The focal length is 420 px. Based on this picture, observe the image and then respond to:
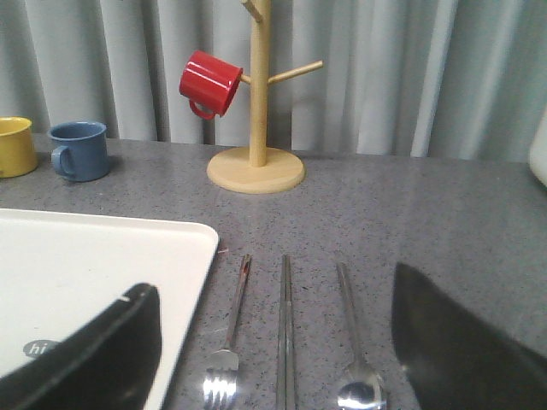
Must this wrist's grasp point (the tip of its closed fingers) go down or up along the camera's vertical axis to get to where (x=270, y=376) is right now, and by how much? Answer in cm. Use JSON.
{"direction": "down", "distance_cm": 10.7}

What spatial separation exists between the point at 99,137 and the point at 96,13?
237 mm

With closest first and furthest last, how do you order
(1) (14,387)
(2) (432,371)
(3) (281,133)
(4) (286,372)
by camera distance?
(1) (14,387), (2) (432,371), (4) (286,372), (3) (281,133)

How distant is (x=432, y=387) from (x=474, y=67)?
67.1cm

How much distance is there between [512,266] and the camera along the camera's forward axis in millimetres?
455

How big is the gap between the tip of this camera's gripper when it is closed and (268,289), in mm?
300

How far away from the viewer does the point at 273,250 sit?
1.526 ft

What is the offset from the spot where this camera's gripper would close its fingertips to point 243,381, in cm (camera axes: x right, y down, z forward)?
(-2.4, 10.9, 20.4)

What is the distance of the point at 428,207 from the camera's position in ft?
1.84

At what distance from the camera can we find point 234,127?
29.12 inches

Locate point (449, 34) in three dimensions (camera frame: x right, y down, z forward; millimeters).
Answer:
(259, -234, 618)

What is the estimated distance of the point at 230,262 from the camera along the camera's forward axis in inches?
17.49

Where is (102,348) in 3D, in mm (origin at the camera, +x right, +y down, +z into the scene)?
(-33, 30, 82)

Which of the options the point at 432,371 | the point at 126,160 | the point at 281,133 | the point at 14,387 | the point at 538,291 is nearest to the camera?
the point at 14,387

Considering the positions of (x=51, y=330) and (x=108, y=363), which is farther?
(x=51, y=330)

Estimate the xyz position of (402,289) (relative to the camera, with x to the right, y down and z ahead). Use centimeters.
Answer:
(3.4, 2.5, 11.0)

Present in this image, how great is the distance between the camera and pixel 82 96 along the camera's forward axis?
0.73 m

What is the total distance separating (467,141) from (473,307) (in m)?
0.39

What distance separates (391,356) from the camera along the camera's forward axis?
1.133 feet

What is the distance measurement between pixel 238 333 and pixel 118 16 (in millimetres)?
534

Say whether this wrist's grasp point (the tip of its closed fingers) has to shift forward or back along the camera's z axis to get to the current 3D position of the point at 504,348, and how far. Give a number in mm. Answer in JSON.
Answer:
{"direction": "back", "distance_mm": 39}

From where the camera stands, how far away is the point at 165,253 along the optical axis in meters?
0.45

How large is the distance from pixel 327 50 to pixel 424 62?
150 mm

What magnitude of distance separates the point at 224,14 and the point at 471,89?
1.327ft

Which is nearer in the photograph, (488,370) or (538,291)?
(488,370)

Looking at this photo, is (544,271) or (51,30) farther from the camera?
(51,30)

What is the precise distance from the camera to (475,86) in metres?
0.67
